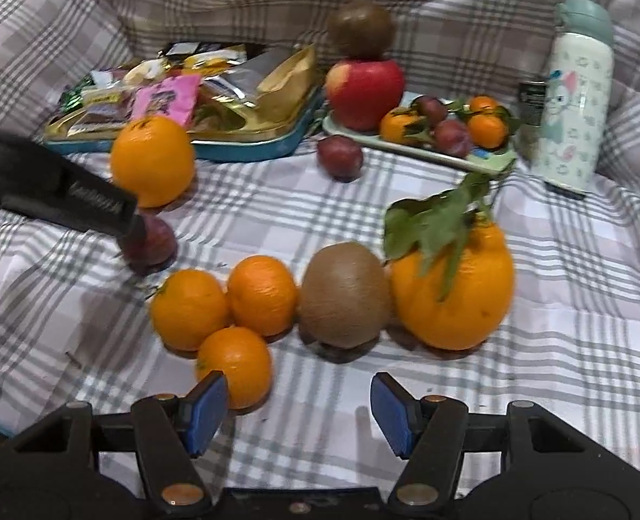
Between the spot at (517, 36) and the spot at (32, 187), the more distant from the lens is the spot at (517, 36).
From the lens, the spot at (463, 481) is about 0.154 m away.
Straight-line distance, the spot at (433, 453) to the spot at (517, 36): 0.432 m.
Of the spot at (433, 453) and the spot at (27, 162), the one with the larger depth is the spot at (27, 162).
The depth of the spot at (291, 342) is 0.216 m.
